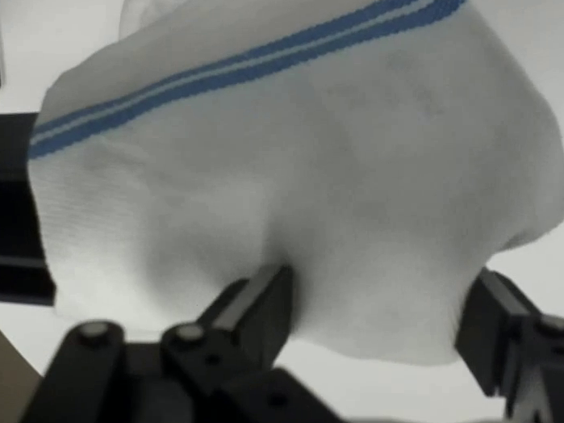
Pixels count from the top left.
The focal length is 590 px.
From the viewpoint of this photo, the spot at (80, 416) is 9.3 cm away.
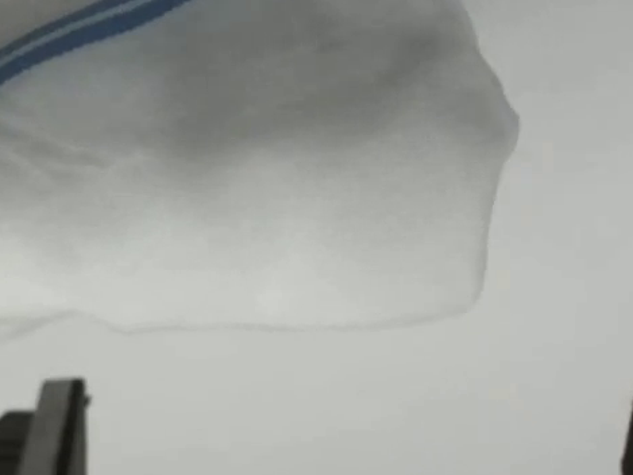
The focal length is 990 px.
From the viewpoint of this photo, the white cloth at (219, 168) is 24.1 cm away.
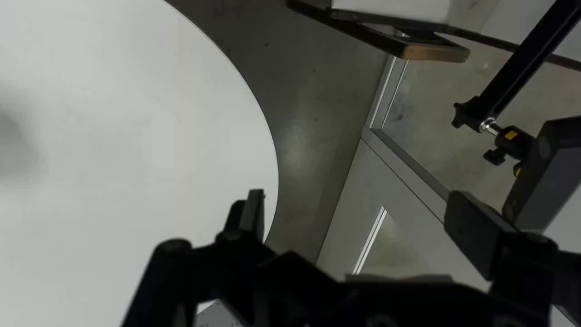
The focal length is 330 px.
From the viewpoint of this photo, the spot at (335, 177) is 156.6 cm away.
